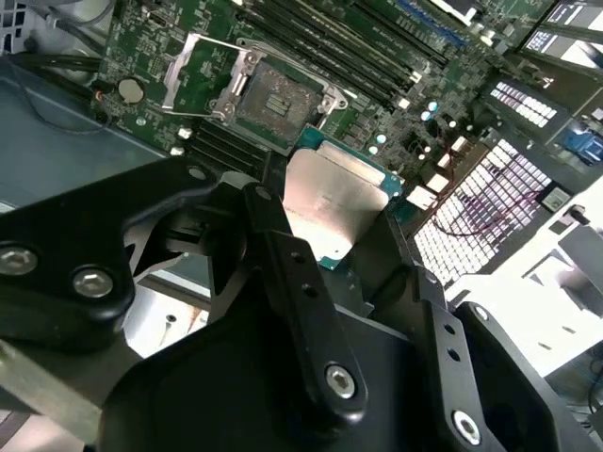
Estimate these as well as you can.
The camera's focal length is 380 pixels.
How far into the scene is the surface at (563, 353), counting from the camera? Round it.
Approx. 0.52m.
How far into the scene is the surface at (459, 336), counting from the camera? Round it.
Approx. 0.09m.
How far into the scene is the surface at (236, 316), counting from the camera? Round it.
Approx. 0.07m.
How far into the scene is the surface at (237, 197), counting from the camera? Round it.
Approx. 0.11m.
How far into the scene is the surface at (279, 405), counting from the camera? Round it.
Approx. 0.06m.
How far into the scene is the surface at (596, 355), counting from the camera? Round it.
Approx. 1.87m.
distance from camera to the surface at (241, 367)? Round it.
Approx. 0.06m.
